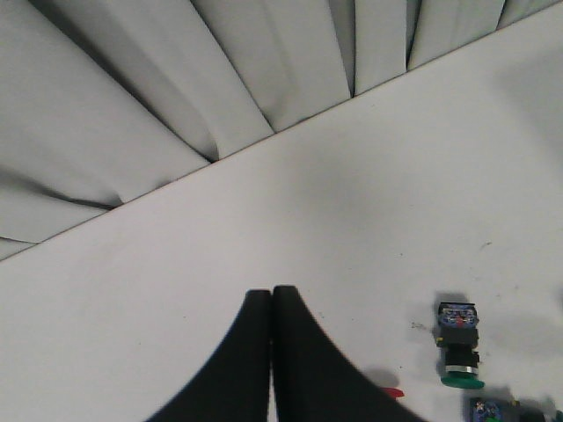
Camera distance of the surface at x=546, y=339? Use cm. 42.1 cm.
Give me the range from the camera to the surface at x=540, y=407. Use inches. 15.7 in.
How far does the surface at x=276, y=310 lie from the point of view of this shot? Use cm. 9.8 cm.
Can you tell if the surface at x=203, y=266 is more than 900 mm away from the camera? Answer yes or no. No.
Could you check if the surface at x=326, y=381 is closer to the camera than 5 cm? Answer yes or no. No.
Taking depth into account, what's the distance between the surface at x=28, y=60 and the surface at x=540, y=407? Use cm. 53.1 cm.
